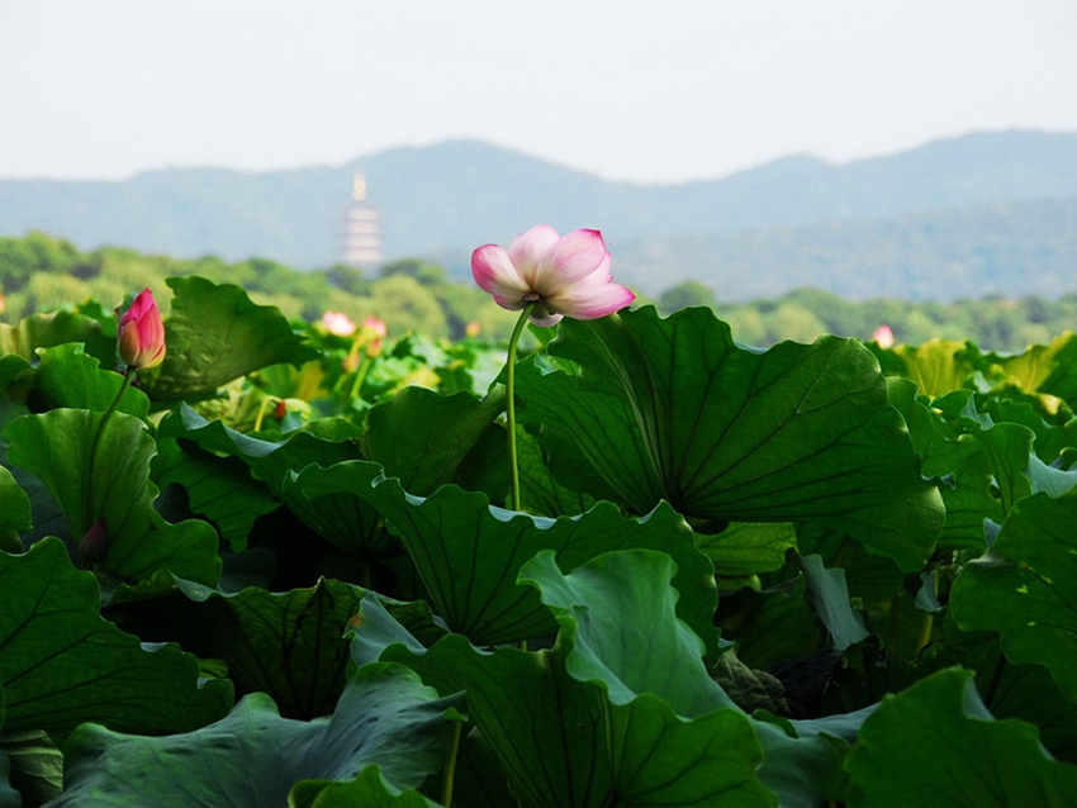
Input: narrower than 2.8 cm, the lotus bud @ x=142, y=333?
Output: Nope
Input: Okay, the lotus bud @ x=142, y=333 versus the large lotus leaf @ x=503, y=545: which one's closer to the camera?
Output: Going with the large lotus leaf.
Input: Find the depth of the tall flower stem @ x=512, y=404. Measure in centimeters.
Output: 190.9 cm or so.
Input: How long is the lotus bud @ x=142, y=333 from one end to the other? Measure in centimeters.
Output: It measures roughly 10.6 cm.
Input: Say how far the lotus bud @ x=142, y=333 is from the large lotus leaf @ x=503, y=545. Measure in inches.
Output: ~26.3 in
